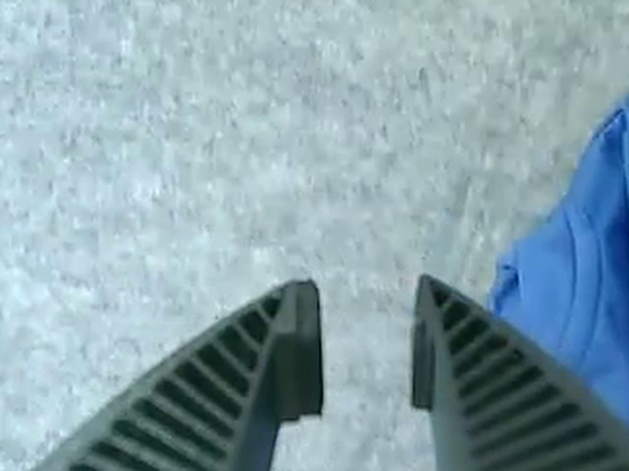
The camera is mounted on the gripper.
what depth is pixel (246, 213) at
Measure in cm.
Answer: 31.8cm
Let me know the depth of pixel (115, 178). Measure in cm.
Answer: 32.9cm
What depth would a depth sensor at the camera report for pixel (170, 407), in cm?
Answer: 10.5cm
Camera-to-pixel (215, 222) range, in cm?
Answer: 32.0cm
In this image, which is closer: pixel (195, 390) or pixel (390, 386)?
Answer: pixel (195, 390)
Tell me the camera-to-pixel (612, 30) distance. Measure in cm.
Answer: 30.0cm
